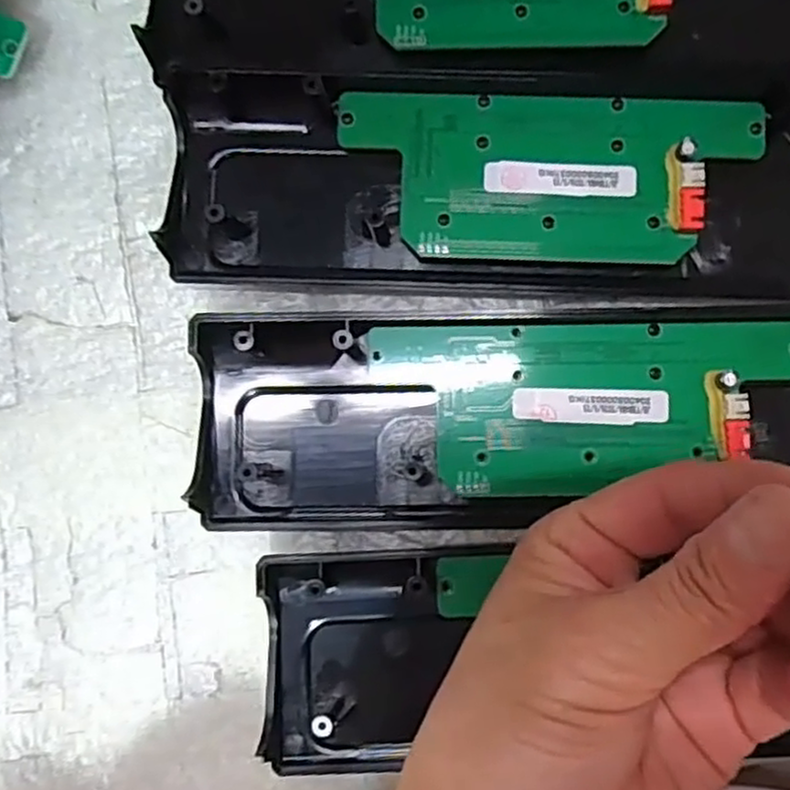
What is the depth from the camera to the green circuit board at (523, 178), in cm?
23.8
